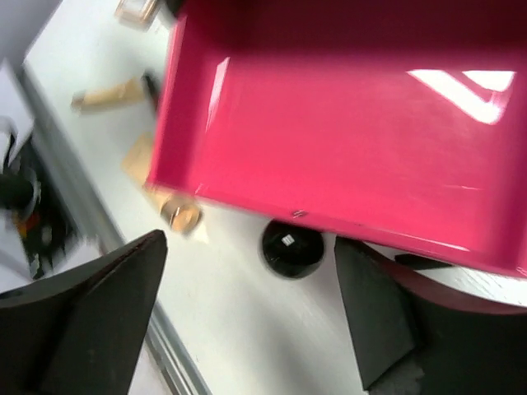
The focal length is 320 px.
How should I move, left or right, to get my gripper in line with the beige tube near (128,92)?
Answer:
The answer is left.
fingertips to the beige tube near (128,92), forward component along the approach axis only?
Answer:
286 mm ahead.
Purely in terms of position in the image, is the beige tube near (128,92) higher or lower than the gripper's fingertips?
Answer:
The beige tube near (128,92) is higher in the image.
